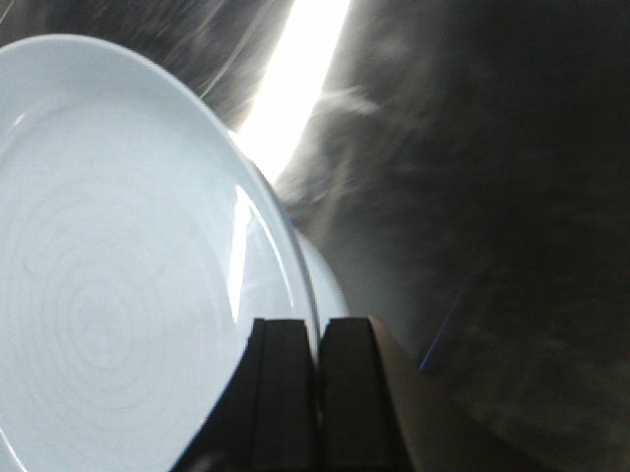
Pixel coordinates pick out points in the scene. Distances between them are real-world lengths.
Straight-line distance, the spot at pixel (379, 59) to the spot at pixel (321, 349): 27.0 cm.
In terms of distance to the camera, between the spot at pixel (379, 59) and the spot at pixel (45, 253) the larger belongs to the spot at pixel (379, 59).
distance from the spot at pixel (495, 119) to the spot at pixel (45, 253) is roughly 25.0 cm
From the lens, the spot at pixel (41, 154) is about 15.9 cm away.
